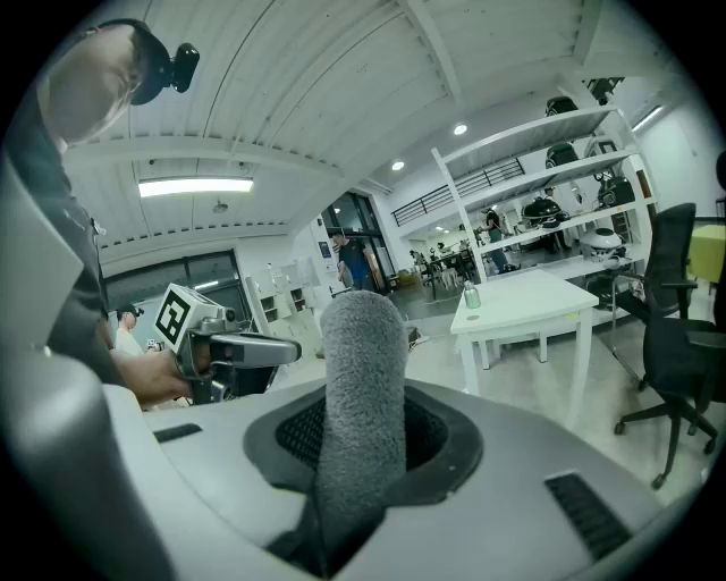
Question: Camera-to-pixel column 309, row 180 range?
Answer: Roughly 2.36 m.

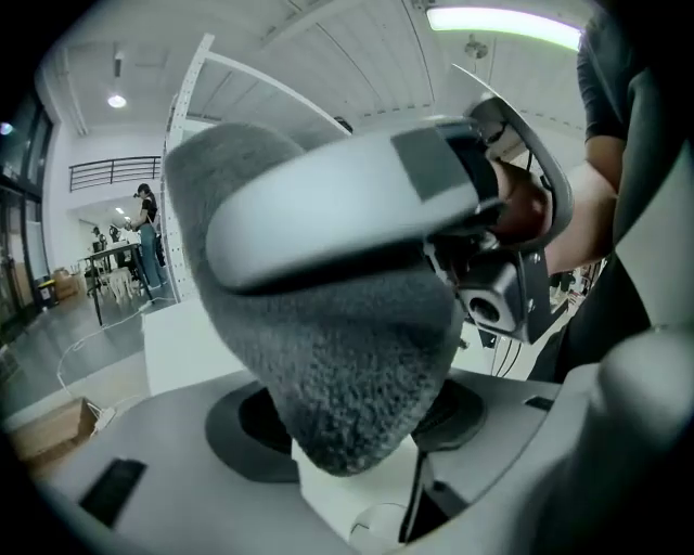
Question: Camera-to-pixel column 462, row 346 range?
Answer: Roughly 0.27 m.

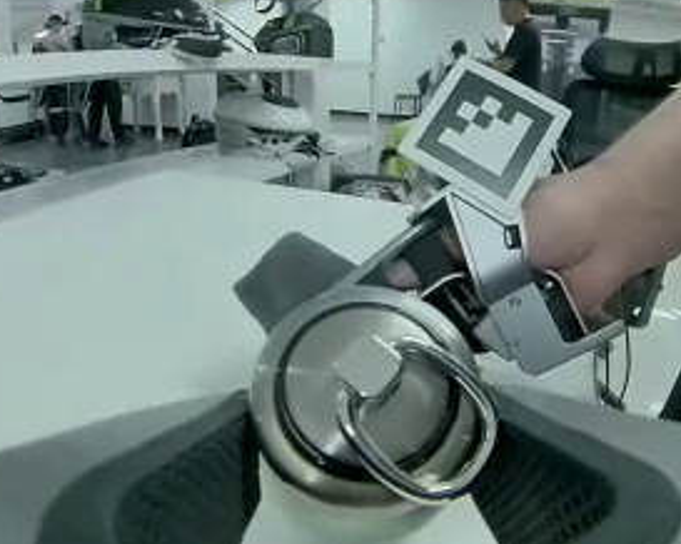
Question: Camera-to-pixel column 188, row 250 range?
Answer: Roughly 0.44 m.

